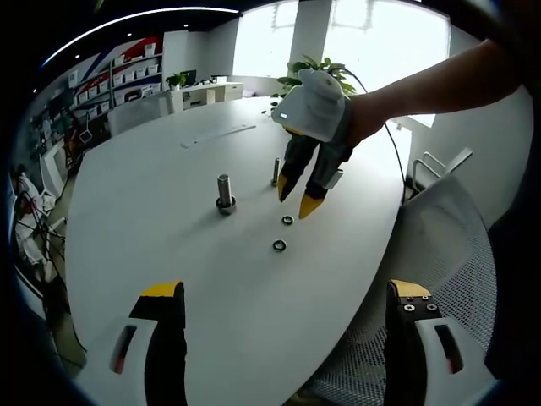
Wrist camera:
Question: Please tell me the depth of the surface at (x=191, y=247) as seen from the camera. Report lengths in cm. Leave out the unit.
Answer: 23.5

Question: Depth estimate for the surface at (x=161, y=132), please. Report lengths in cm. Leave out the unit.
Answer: 57.9

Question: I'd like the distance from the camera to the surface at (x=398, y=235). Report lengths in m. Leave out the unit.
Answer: 0.300

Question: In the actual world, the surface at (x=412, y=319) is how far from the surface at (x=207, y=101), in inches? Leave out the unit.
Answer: 132.0

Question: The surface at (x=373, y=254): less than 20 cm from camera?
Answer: No.

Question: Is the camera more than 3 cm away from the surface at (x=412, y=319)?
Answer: Yes.

